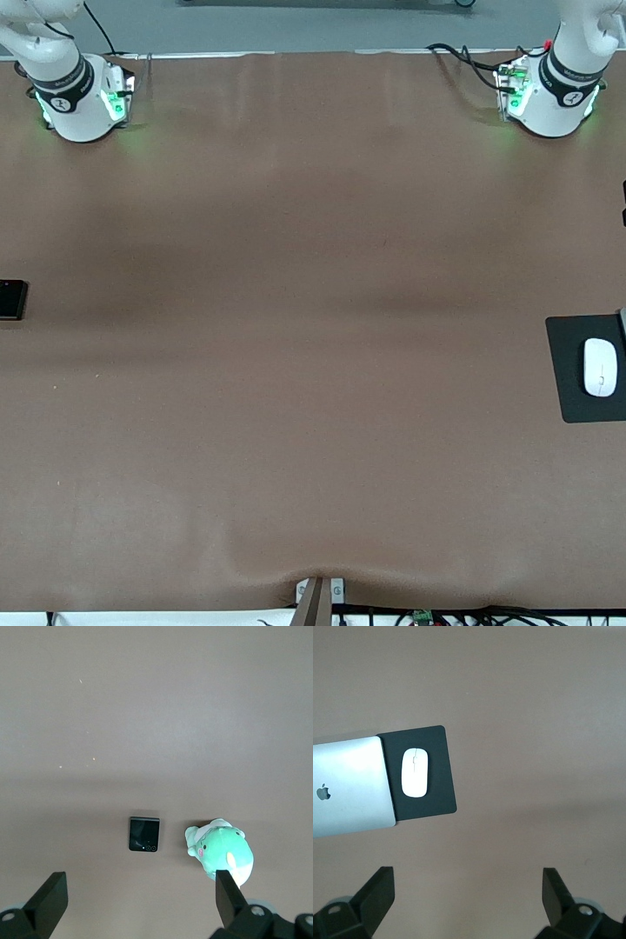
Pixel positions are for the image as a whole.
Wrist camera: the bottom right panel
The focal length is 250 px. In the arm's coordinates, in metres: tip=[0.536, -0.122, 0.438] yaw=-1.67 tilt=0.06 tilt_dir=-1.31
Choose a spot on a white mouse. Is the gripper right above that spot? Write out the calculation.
White mouse: at (415, 773)
Spot straight below the gripper: (470, 799)
Error right in the picture ≈ -0.123 m
Error up in the picture ≈ 0.065 m
Picture right, in the arm's axes = (cos(yaw), sin(yaw)) = (cos(-1.67), sin(-1.67)) = (-0.099, -0.995)
Picture up, in the arm's axes = (-sin(yaw), cos(yaw)) = (0.995, -0.099)
Move = error right × picture right + error up × picture up = -0.123 × (-0.099, -0.995) + 0.065 × (0.995, -0.099) = (0.077, 0.116) m
Goal = tip + move = (0.536, -0.122) + (0.077, 0.116) = (0.613, -0.006) m
Distance to move = √(0.077² + 0.116²) = 0.139 m
Lined up (within 0.02 m)? 0.139 ≥ 0.02, so no
